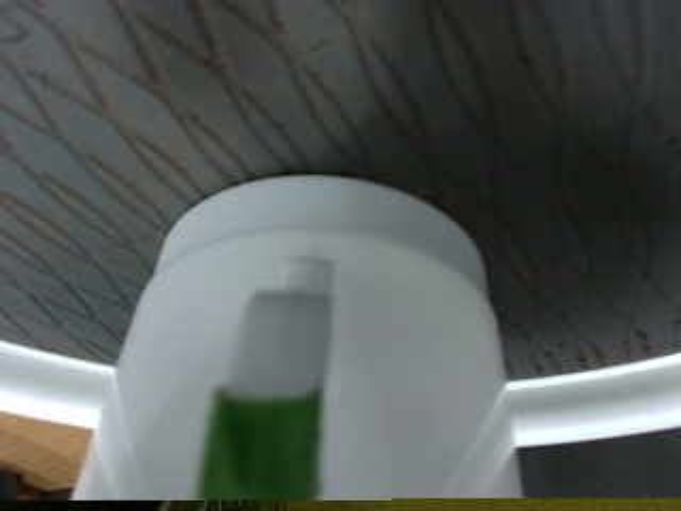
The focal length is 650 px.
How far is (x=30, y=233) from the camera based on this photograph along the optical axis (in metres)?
0.121

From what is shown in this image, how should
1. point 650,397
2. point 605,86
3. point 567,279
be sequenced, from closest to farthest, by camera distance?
point 605,86, point 567,279, point 650,397

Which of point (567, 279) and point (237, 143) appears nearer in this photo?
point (237, 143)

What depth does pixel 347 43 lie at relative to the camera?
0.281 ft

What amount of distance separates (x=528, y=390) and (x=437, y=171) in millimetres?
78

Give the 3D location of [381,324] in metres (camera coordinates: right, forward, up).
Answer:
(0.004, 0.095, -0.010)

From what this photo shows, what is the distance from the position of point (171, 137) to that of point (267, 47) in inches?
0.93

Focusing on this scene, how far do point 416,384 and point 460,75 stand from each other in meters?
0.043

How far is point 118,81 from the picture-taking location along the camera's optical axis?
92 millimetres

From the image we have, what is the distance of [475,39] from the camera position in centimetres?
8.4

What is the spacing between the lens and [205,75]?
3.58 inches

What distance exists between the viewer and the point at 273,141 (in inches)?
3.95

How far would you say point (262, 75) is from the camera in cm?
9.1

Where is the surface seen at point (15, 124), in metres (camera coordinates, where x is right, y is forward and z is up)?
(-0.051, 0.100, 0.020)

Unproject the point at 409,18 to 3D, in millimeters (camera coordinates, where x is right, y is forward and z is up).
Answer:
(7, 82, 30)

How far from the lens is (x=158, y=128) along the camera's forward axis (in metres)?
0.099

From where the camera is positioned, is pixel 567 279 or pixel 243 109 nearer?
pixel 243 109

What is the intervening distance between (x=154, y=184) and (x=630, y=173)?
0.252ft

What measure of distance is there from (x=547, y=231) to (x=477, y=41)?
0.041 m

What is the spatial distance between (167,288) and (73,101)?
0.101 feet

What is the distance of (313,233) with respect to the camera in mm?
100

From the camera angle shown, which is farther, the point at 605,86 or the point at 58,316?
the point at 58,316

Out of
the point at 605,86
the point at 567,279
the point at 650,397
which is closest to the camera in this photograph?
the point at 605,86
